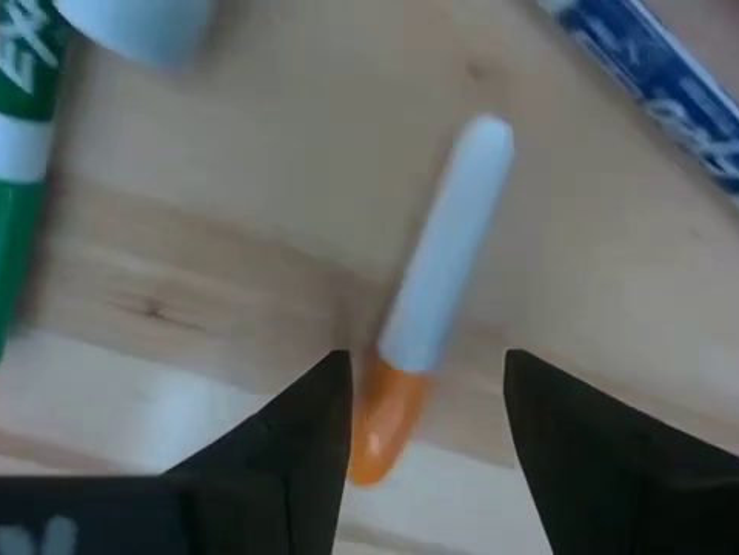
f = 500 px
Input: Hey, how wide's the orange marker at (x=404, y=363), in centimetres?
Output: 1.2 centimetres
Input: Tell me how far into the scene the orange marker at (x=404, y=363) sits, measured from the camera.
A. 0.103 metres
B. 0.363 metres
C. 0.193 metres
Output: A
